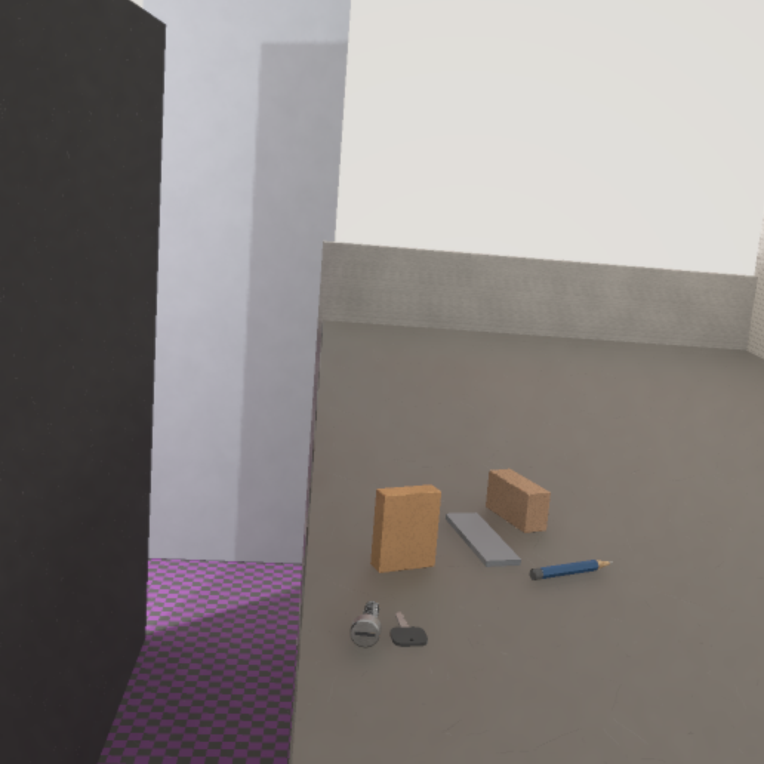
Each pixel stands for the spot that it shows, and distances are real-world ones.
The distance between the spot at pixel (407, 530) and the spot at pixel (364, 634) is 6.1 inches.
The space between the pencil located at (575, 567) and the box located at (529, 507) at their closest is 3.8 inches.
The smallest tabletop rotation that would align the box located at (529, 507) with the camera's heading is 25 deg.
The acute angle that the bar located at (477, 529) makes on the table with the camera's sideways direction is 76 deg.
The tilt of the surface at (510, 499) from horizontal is 90 deg.
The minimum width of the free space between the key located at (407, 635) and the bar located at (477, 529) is 5.3 inches.
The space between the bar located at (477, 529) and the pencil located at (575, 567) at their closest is 1.1 inches.
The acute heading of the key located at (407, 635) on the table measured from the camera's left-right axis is 81 deg.
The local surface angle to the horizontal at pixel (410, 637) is 3 deg.
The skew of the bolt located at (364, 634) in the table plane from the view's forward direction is 5 deg.
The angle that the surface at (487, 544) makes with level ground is 0 deg.
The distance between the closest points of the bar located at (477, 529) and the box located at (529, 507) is 1.0 inches.
